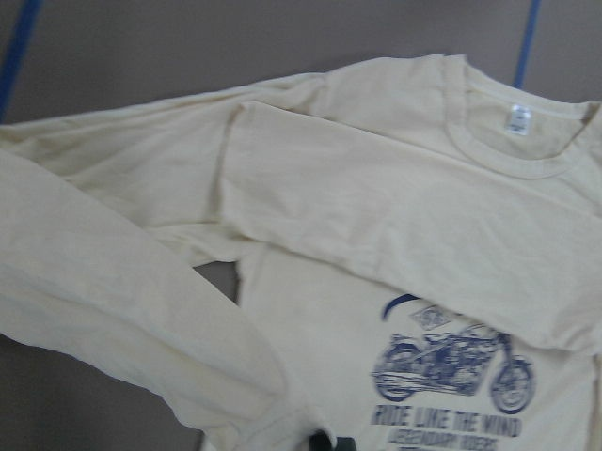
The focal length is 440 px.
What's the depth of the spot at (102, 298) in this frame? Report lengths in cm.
about 21.1 cm
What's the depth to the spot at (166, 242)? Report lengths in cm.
about 31.8 cm
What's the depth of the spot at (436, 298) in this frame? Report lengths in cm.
about 38.5 cm
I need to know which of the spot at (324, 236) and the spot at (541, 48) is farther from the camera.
the spot at (541, 48)
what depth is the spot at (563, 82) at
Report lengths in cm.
about 42.8 cm
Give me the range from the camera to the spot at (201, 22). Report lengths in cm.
about 32.7 cm
